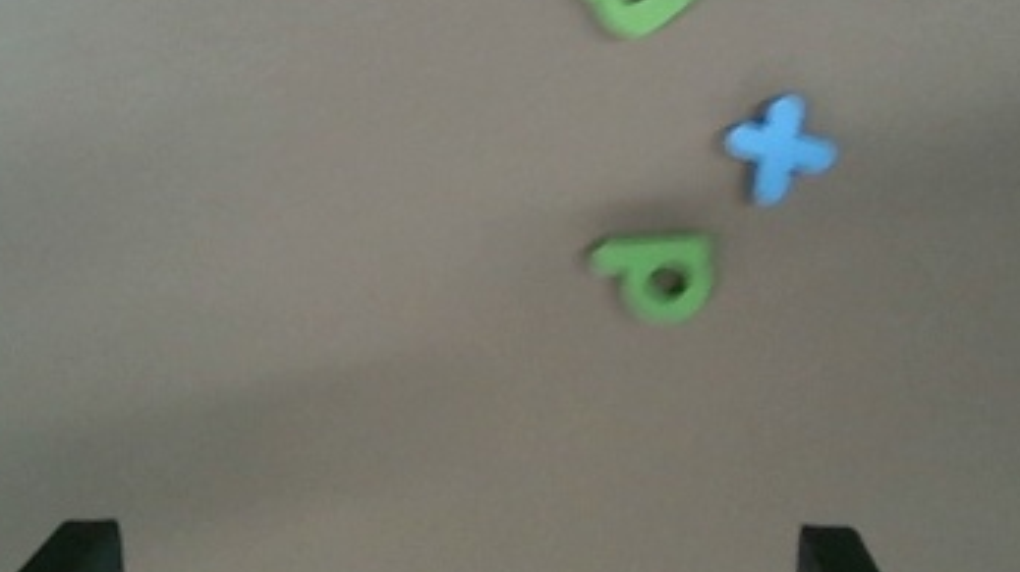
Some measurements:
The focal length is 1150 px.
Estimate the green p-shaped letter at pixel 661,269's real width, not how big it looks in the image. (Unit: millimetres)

Around 27mm

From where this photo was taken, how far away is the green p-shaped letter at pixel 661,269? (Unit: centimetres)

Around 33.0cm

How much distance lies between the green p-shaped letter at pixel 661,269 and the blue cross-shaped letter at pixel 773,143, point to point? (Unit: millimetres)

Around 49mm

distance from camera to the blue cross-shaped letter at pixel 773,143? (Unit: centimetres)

Around 31.8cm

